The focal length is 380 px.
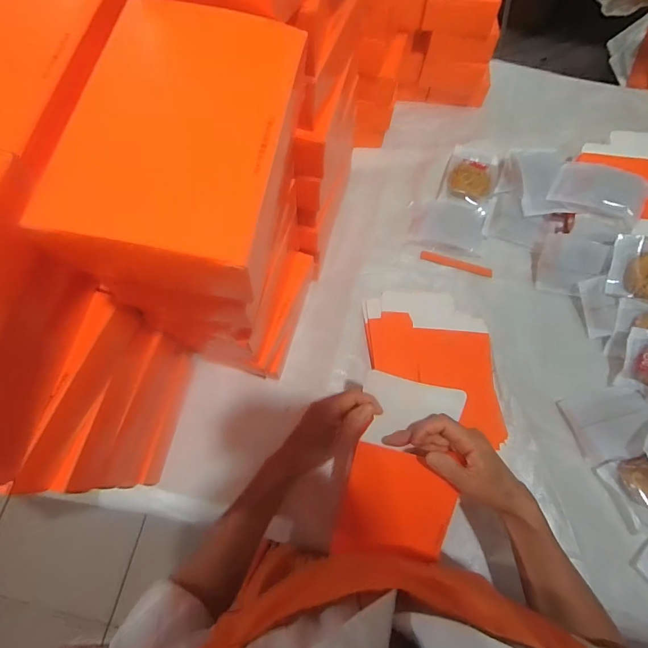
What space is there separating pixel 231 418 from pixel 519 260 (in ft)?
1.709

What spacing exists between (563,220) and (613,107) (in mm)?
333

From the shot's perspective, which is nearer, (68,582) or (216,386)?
(216,386)

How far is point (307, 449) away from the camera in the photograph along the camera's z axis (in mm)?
404

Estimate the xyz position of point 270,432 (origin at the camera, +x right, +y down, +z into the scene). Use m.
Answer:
(-0.074, 0.152, 0.532)

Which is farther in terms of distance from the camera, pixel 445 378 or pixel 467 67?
pixel 467 67

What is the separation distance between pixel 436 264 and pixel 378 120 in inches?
11.02

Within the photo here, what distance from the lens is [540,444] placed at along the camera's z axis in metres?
0.522

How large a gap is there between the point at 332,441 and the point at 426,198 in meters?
0.473

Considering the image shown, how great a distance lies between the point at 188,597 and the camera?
0.332m

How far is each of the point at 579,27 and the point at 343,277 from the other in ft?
6.256

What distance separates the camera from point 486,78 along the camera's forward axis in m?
0.738

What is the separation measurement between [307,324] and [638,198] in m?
0.571

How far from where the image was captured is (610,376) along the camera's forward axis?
22.30 inches

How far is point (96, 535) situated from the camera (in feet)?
4.013

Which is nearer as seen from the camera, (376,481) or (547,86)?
(376,481)

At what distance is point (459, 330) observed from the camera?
56.9 cm

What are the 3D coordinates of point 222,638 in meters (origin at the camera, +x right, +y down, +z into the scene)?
(-0.066, 0.204, 0.246)

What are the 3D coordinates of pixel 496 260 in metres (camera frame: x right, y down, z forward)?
(0.285, -0.106, 0.629)

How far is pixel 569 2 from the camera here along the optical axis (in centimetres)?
164.2

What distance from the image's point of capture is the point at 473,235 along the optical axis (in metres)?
0.648

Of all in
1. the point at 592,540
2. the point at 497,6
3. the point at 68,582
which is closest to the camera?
the point at 592,540

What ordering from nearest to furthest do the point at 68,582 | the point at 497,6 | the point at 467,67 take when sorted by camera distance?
1. the point at 497,6
2. the point at 467,67
3. the point at 68,582
